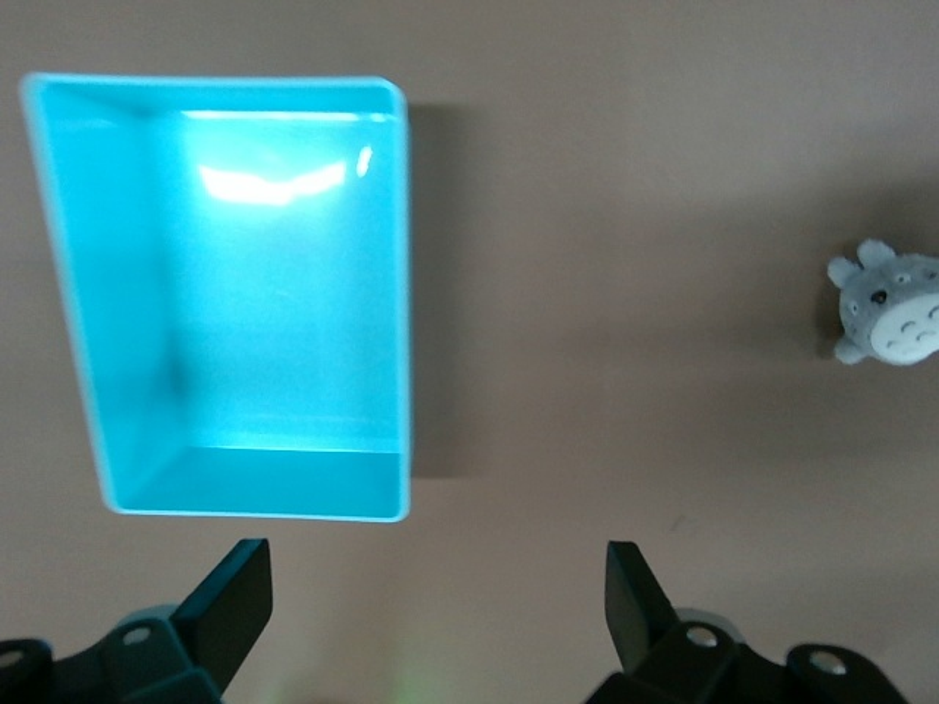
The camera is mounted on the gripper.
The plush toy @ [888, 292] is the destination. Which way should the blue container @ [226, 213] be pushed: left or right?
right

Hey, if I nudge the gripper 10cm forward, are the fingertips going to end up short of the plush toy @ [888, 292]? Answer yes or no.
yes

